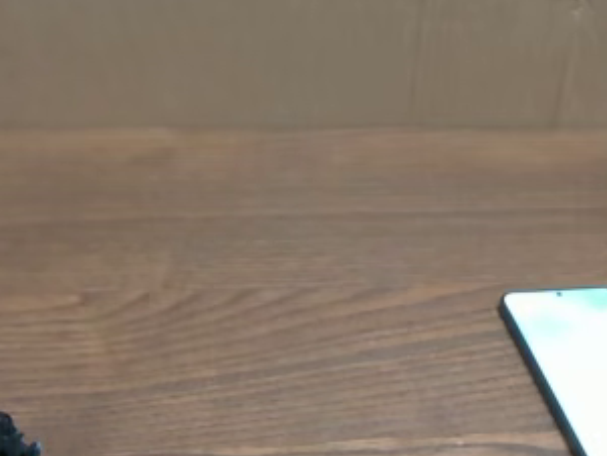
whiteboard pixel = No whiteboard visible
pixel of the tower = Not in this picture
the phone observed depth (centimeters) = 32.7
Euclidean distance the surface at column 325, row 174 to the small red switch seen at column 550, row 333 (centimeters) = Small red switch not found
